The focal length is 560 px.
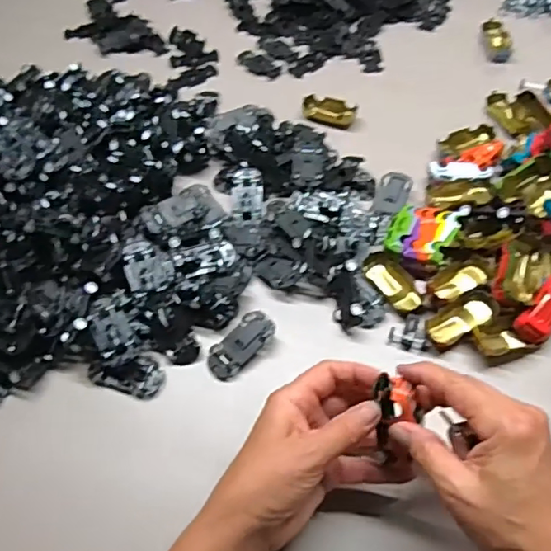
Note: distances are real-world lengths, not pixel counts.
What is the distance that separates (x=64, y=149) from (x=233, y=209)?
0.608 ft

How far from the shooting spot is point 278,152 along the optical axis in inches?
23.17

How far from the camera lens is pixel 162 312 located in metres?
0.475

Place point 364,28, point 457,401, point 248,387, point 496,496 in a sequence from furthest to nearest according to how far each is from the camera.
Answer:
point 364,28, point 248,387, point 457,401, point 496,496

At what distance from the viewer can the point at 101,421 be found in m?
0.478

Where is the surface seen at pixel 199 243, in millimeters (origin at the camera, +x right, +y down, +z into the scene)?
(-72, -30, 524)

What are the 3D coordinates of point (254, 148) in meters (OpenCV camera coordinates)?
(-0.022, -0.134, 0.586)

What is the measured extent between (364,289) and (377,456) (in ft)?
0.540

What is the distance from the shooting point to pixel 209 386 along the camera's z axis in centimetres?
46.5

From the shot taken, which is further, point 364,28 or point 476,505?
point 364,28

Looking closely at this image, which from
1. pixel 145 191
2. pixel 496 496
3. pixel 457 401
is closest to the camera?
pixel 496 496

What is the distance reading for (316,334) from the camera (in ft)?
1.622

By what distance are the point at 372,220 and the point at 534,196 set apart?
162 millimetres

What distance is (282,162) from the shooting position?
1.881 ft

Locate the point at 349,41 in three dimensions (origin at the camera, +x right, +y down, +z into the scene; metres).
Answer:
(0.097, -0.308, 0.731)

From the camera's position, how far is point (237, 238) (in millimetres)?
531

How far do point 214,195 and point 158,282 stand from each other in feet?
0.444

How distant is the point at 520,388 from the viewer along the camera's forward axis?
1.506 feet

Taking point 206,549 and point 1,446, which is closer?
point 206,549

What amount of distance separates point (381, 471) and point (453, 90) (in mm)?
484

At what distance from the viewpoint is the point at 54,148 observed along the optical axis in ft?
1.857

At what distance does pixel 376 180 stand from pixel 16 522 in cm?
46.9

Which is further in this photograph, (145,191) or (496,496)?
(145,191)
